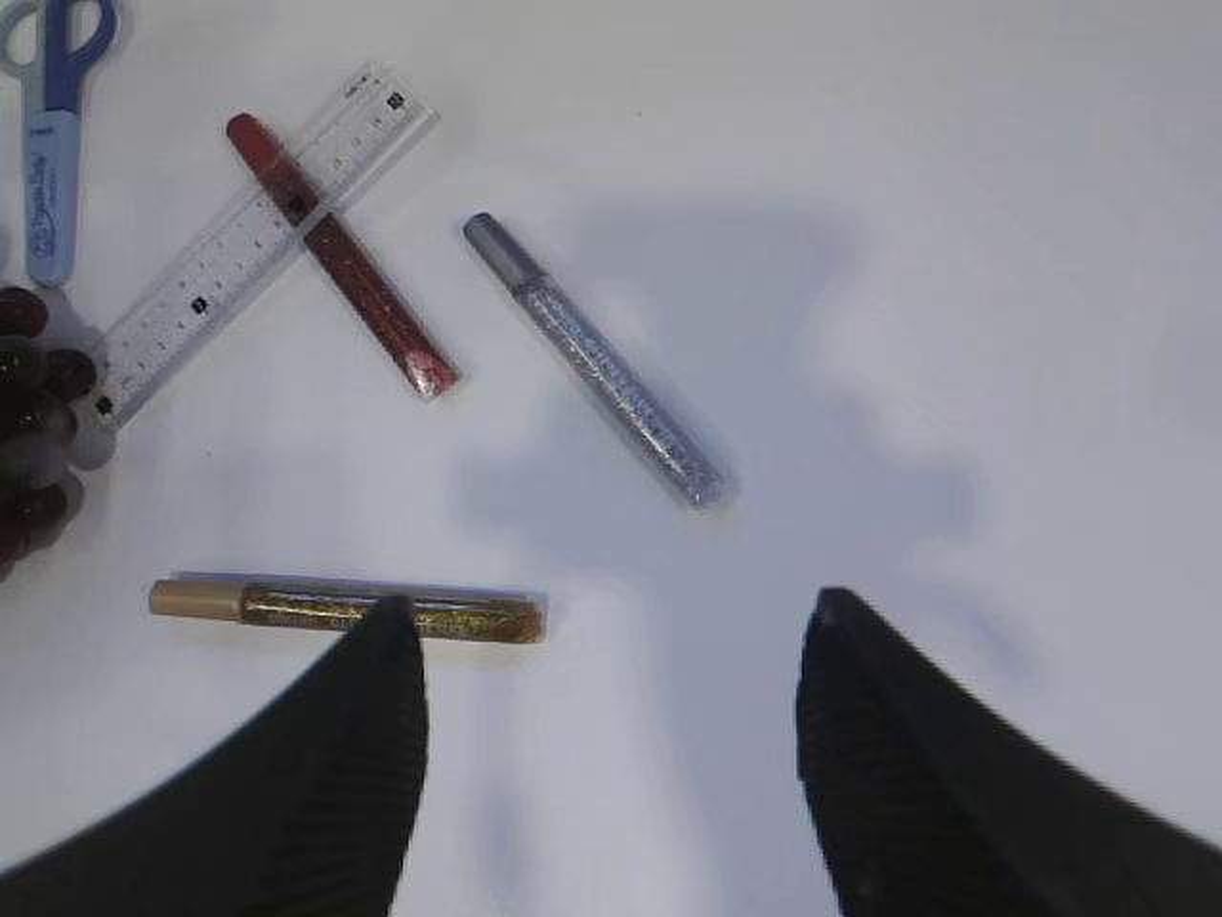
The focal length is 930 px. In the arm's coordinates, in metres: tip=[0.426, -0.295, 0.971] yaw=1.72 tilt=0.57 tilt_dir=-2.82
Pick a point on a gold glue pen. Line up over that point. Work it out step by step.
Gold glue pen: pixel (472, 616)
Going straight down, the gripper lands at: (658, 576)
Gap right in the image ≈ -0.059 m
Gap up in the image ≈ -0.012 m
Image right, in the arm's axes = (cos(yaw), sin(yaw)) = (cos(1.72), sin(1.72)) = (-0.149, 0.989)
Image up, in the arm's axes = (-sin(yaw), cos(yaw)) = (-0.989, -0.149)
Move = gap right · image right + gap up · image up = -0.059 · (-0.149, 0.989) + (-0.012) · (-0.989, -0.149) = (0.021, -0.057) m
Target = tip + move = (0.426, -0.295) + (0.021, -0.057) = (0.447, -0.352) m
Length of the move = √(0.021² + (-0.057)²) = 0.061 m
Already lined up (within 0.02 m)? 0.061 ≥ 0.02, so no
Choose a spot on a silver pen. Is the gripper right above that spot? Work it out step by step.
Silver pen: pixel (608, 377)
Going straight down, the gripper lands at: (658, 576)
Gap right in the image ≈ -0.016 m
Gap up in the image ≈ 0.065 m
Image right, in the arm's axes = (cos(yaw), sin(yaw)) = (cos(1.72), sin(1.72)) = (-0.149, 0.989)
Image up, in the arm's axes = (-sin(yaw), cos(yaw)) = (-0.989, -0.149)
Move = gap right · image right + gap up · image up = -0.016 · (-0.149, 0.989) + 0.065 · (-0.989, -0.149) = (-0.062, -0.026) m
Target = tip + move = (0.426, -0.295) + (-0.062, -0.026) = (0.364, -0.321) m
Length of the move = √((-0.062)² + (-0.026)²) = 0.067 m
Lined up (within 0.02 m)? 0.067 ≥ 0.02, so no
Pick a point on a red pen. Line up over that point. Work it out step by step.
Red pen: pixel (287, 182)
Going straight down, the gripper lands at: (658, 576)
Gap right in the image ≈ -0.131 m
Gap up in the image ≈ 0.139 m
Image right, in the arm's axes = (cos(yaw), sin(yaw)) = (cos(1.72), sin(1.72)) = (-0.149, 0.989)
Image up, in the arm's axes = (-sin(yaw), cos(yaw)) = (-0.989, -0.149)
Move = gap right · image right + gap up · image up = -0.131 · (-0.149, 0.989) + 0.139 · (-0.989, -0.149) = (-0.118, -0.150) m
Target = tip + move = (0.426, -0.295) + (-0.118, -0.150) = (0.308, -0.445) m
Length of the move = √((-0.118)² + (-0.150)²) = 0.191 m
Already lined up (within 0.02 m)? 0.191 ≥ 0.02, so no
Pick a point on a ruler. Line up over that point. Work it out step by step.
Ruler: pixel (375, 115)
Going straight down, the gripper lands at: (658, 576)
Gap right in the image ≈ -0.097 m
Gap up in the image ≈ 0.159 m
Image right, in the arm's axes = (cos(yaw), sin(yaw)) = (cos(1.72), sin(1.72)) = (-0.149, 0.989)
Image up, in the arm's axes = (-sin(yaw), cos(yaw)) = (-0.989, -0.149)
Move = gap right · image right + gap up · image up = -0.097 · (-0.149, 0.989) + 0.159 · (-0.989, -0.149) = (-0.143, -0.120) m
Target = tip + move = (0.426, -0.295) + (-0.143, -0.120) = (0.283, -0.415) m
Length of the move = √((-0.143)² + (-0.120)²) = 0.187 m
Already lined up (within 0.02 m)? 0.187 ≥ 0.02, so no
